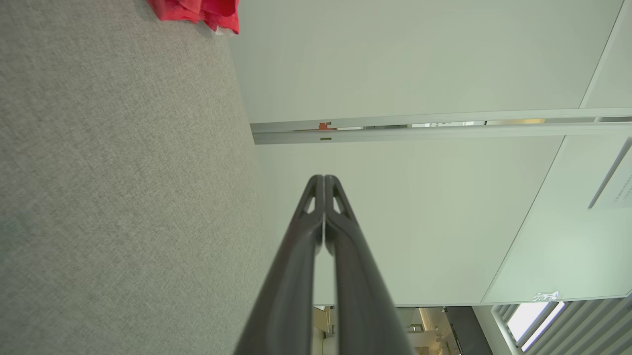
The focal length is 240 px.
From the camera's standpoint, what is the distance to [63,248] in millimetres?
125

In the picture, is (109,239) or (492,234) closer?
(109,239)

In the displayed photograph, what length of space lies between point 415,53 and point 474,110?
237mm

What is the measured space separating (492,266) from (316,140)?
90.5 centimetres

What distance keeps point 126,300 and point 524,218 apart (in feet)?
3.660

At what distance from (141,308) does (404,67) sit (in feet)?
2.256

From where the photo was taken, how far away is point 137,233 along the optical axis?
0.172 meters

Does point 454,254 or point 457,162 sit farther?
point 454,254

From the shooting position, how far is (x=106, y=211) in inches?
5.90

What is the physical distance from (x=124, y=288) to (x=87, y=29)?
0.171 m

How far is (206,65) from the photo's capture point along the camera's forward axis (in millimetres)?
271

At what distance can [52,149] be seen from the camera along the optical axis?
0.121 metres

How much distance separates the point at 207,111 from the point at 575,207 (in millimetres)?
1180

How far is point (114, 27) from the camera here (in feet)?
0.512

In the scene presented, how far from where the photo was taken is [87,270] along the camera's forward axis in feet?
0.450

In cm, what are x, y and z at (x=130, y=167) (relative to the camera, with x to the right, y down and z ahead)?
(-13.2, -0.1, 16.8)

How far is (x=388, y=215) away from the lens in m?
0.889

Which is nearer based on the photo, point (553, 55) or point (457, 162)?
point (553, 55)

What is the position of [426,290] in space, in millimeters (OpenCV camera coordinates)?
(495, 546, 1058)

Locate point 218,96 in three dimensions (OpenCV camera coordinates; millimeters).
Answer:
(-120, -89, 296)

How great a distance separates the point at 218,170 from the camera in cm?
28.7

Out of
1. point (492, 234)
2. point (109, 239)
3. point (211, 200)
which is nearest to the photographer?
point (109, 239)

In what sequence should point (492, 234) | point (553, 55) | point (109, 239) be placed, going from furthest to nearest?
1. point (492, 234)
2. point (553, 55)
3. point (109, 239)
